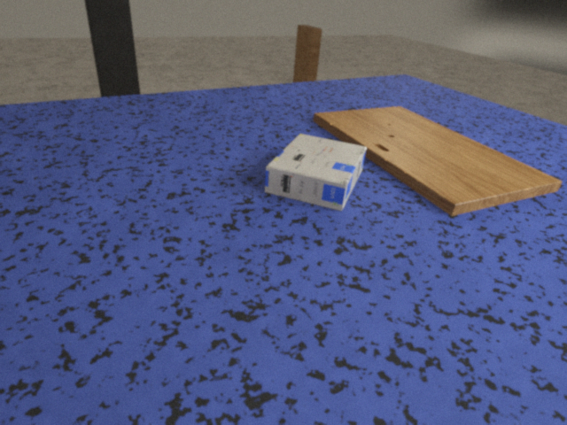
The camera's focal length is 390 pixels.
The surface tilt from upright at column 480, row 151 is 90°.
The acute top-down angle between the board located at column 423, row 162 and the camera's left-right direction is 65°.
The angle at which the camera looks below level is 32°.
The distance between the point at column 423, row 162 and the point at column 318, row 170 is 103 mm.
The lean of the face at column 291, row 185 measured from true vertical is 0°.
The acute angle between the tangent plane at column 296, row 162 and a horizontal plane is 0°.
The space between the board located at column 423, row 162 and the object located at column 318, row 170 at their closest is 19 mm.
